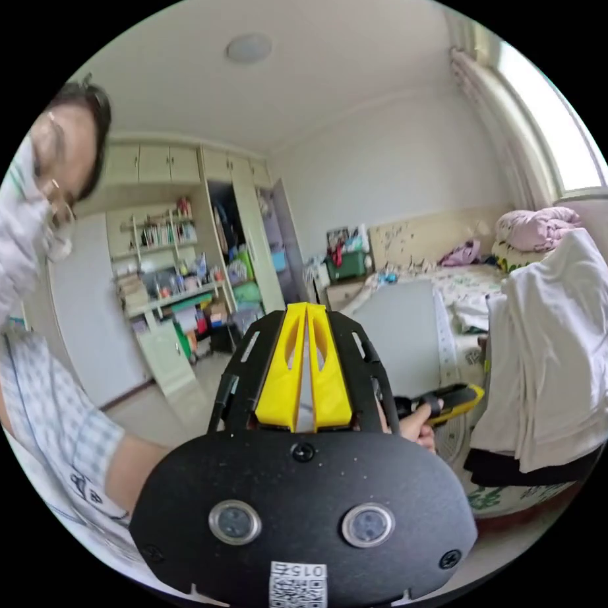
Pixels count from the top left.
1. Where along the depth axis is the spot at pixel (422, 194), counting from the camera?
around 6.0 feet
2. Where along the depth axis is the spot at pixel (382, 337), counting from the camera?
around 2.2 feet
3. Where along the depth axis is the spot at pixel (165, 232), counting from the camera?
around 6.5 feet
